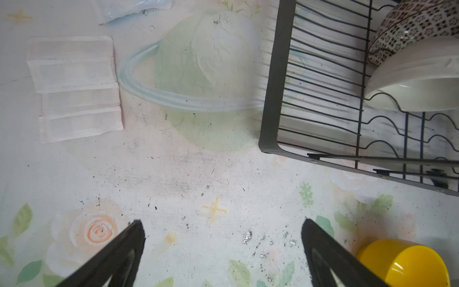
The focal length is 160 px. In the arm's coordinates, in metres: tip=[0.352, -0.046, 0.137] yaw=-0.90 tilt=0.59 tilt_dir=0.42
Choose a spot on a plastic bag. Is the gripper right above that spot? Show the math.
Plastic bag: pixel (113, 11)
Where the gripper would land: (206, 188)
Error right in the image ~ -0.121 m
Error up in the image ~ 0.214 m
Image right, in the arm's axes = (cos(yaw), sin(yaw)) = (cos(-0.90), sin(-0.90)) = (0.622, -0.783)
Image up, in the arm's axes = (-sin(yaw), cos(yaw)) = (0.783, 0.622)
Move = error right * image right + error up * image up = -0.121 * (0.622, -0.783) + 0.214 * (0.783, 0.622) = (0.092, 0.228) m
New position = tip + move = (0.352, -0.046) + (0.092, 0.228) = (0.444, 0.182) m
Length of the move = sqrt(0.092**2 + 0.228**2) = 0.246 m
Lined up (within 0.02 m)? 0.246 >= 0.02, so no
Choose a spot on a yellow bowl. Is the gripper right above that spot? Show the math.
Yellow bowl: pixel (389, 254)
Where the gripper would land: (206, 188)
Error right in the image ~ 0.231 m
Error up in the image ~ -0.076 m
Image right, in the arm's axes = (cos(yaw), sin(yaw)) = (cos(-0.90), sin(-0.90)) = (0.622, -0.783)
Image up, in the arm's axes = (-sin(yaw), cos(yaw)) = (0.783, 0.622)
Move = error right * image right + error up * image up = 0.231 * (0.622, -0.783) + (-0.076) * (0.783, 0.622) = (0.084, -0.228) m
New position = tip + move = (0.352, -0.046) + (0.084, -0.228) = (0.436, -0.274) m
Length of the move = sqrt(0.084**2 + (-0.228)**2) = 0.243 m
Lined up (within 0.02 m)? 0.243 >= 0.02, so no
